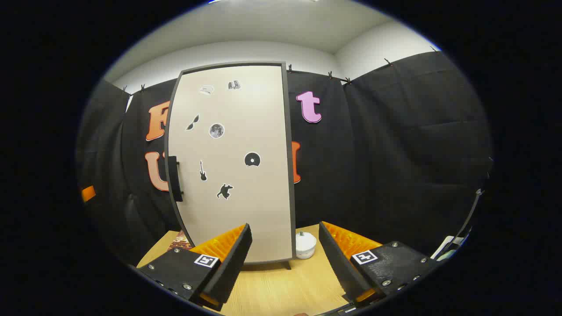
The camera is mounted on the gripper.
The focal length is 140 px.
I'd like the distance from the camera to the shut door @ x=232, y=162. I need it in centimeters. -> It's 37.6 centimeters away.
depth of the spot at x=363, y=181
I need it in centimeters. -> 107.6 centimeters from the camera.
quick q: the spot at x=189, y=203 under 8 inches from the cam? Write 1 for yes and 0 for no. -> 0
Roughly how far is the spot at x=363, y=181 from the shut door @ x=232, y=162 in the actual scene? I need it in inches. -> It's about 44.2 inches.
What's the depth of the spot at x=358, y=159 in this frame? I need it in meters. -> Looks like 1.142 meters.
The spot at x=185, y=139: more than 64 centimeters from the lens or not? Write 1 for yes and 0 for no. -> 0
